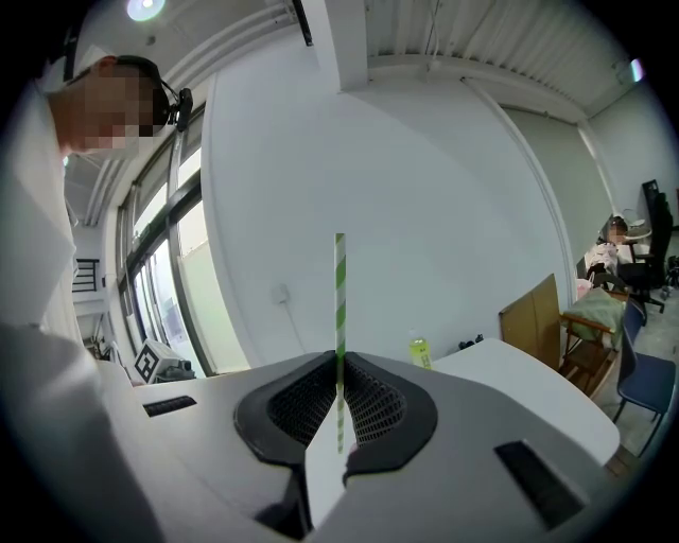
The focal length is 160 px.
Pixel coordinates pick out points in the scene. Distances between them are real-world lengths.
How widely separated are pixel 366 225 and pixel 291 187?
44.6 centimetres

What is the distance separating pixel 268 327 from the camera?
0.779 metres

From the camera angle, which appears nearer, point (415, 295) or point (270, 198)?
point (415, 295)

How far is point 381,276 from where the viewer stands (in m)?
0.717

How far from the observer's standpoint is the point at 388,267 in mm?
713

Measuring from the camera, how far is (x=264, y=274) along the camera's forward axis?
78.1 cm

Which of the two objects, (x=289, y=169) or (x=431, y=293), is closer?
(x=431, y=293)

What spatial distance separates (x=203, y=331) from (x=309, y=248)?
142.1 cm

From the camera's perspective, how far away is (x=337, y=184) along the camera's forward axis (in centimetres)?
73.9

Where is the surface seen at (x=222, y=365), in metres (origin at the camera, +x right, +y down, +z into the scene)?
(-1.124, 0.887, 1.174)

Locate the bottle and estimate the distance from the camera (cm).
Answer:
(421, 351), 42.7 cm

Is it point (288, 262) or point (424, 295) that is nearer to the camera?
point (424, 295)

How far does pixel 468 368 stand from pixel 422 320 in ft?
0.989

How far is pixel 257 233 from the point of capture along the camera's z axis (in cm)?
78.7

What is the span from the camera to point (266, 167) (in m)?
0.784

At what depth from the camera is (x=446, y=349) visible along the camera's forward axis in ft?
2.224

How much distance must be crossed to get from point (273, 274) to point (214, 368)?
1356 millimetres

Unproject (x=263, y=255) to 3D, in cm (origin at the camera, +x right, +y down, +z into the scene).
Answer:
(-40.6, -8.4, 78.2)

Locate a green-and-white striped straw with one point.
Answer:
[340,307]
